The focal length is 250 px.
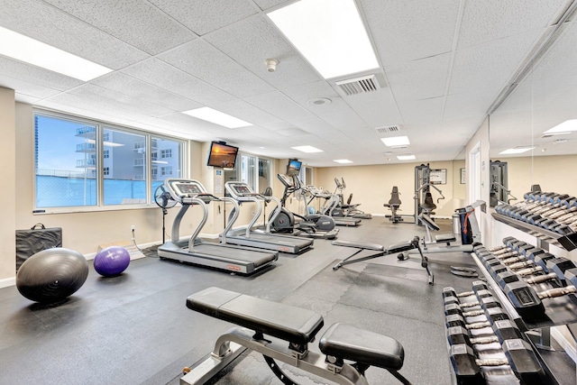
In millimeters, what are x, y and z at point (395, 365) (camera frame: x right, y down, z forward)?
(453, 735, 1080)

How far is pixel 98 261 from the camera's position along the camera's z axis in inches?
140

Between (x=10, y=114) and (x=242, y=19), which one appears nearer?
(x=242, y=19)

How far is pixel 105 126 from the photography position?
4.79 m

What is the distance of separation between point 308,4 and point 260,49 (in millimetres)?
680

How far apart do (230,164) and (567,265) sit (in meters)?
6.46

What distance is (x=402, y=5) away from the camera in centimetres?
172

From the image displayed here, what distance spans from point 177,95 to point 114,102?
1.09m

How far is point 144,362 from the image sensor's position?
5.95 feet

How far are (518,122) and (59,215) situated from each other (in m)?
6.52

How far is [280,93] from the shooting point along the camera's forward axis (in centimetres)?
331

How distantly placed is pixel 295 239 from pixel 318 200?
7.48m

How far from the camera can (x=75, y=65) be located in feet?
8.65

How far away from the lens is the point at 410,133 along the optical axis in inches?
222

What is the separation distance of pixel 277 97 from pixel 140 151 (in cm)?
363

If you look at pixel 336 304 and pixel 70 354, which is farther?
pixel 336 304

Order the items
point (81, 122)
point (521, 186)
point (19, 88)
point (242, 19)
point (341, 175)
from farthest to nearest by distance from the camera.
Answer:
1. point (341, 175)
2. point (81, 122)
3. point (19, 88)
4. point (521, 186)
5. point (242, 19)

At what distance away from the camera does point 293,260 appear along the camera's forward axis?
4523mm

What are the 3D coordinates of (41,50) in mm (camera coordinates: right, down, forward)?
(-2287, -1316, 2352)

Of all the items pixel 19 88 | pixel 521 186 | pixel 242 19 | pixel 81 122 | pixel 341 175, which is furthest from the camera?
pixel 341 175

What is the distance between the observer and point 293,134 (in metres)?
5.70

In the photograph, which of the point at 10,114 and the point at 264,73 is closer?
the point at 264,73

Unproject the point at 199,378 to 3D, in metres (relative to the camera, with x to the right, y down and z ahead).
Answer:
(-0.54, 1.13, 1.54)
